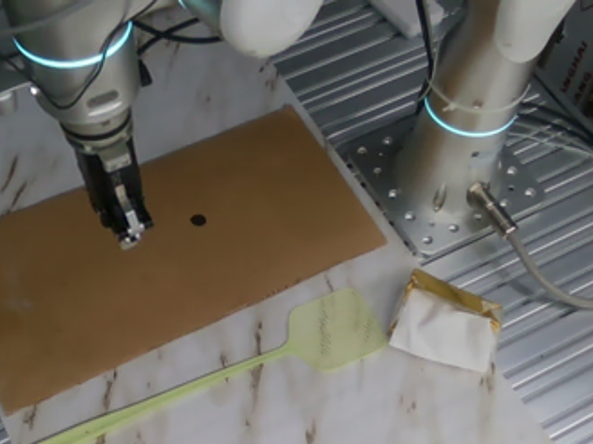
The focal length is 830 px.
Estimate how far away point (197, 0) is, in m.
0.64
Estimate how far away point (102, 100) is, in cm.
72.9
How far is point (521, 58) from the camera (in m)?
0.98
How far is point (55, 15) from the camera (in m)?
0.64
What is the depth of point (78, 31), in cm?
65.8
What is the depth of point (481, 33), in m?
0.95
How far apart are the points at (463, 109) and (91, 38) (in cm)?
54.9
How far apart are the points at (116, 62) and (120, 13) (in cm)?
4.4
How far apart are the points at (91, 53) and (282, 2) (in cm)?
16.6
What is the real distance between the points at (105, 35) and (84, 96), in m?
0.06
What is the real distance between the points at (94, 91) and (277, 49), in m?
0.17
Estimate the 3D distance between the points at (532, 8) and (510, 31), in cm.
3.6
